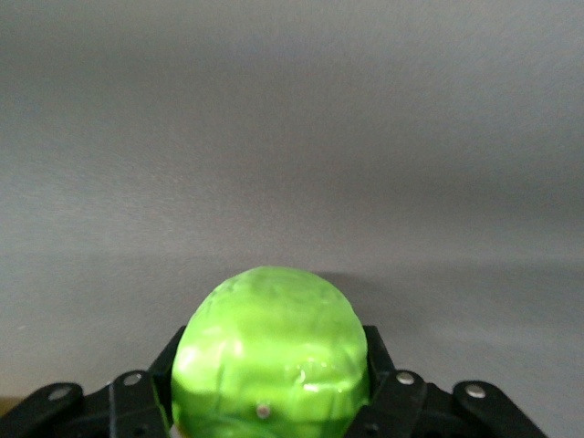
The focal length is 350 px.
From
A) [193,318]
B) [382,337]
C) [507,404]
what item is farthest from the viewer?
[382,337]

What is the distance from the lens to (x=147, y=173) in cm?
19.0

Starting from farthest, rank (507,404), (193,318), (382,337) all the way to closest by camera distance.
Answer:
(382,337) > (193,318) > (507,404)

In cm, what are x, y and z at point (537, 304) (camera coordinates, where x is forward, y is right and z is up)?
(18.4, 12.8, -4.4)

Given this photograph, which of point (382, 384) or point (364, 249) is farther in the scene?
point (364, 249)

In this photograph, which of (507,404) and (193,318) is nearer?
(507,404)

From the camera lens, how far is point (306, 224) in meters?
0.187

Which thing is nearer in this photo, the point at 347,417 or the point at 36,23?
the point at 347,417

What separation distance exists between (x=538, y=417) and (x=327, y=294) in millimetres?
149

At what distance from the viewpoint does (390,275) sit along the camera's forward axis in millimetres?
186

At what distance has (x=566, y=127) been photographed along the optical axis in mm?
185

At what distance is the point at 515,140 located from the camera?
186 millimetres

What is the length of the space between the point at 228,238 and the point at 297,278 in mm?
68

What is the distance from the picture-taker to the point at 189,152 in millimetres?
190

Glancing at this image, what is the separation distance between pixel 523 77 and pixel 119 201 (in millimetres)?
226

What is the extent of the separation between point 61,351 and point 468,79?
0.263m

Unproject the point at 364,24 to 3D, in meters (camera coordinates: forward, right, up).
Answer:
(0.189, 0.038, 0.106)

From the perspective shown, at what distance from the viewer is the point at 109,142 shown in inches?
7.51

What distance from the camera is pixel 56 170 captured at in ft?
0.626

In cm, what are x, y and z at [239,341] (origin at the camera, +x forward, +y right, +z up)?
(10.7, -1.7, -3.7)

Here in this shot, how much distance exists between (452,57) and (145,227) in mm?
188

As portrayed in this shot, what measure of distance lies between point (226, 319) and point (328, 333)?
3.3 centimetres

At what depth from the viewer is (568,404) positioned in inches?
7.17
